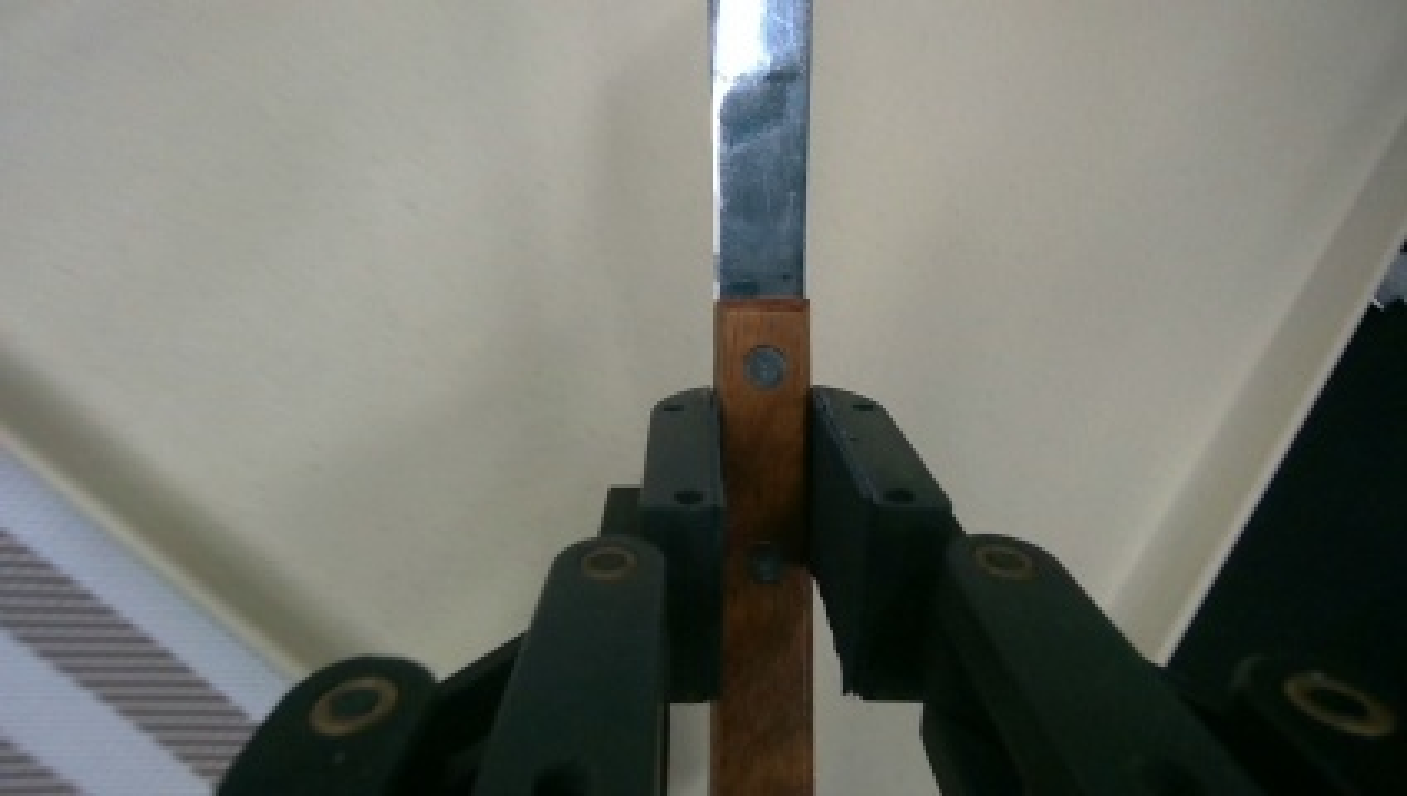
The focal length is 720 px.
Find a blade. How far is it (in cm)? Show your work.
Position in the image: (758, 150)
Edges: (715, 149), (808, 149)
Apparent size = 808 - 715 = 93 px
True size ~ 1.2 cm
Distance from the camera = focal length * true size / apparent size = 720 * 1.2 / 93 = 9.3 cm
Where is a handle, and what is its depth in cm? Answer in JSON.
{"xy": [764, 565], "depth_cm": 9.5}
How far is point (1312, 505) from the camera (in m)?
0.20
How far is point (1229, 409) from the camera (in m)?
0.19
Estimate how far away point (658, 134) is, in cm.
15.8
